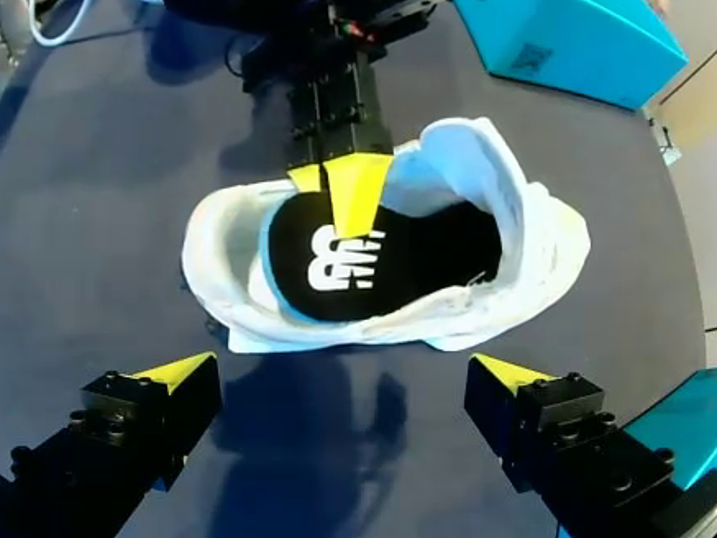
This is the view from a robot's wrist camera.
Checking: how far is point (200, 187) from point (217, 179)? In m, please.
Around 0.015 m, point to point.
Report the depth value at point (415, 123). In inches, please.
It's 11.5 in away.
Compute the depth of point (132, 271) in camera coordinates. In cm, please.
It's about 22.6 cm away.
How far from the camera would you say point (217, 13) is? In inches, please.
It's 4.5 in away.
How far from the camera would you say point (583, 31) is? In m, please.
Roughly 0.242 m from the viewpoint.
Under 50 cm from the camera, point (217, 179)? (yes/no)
yes
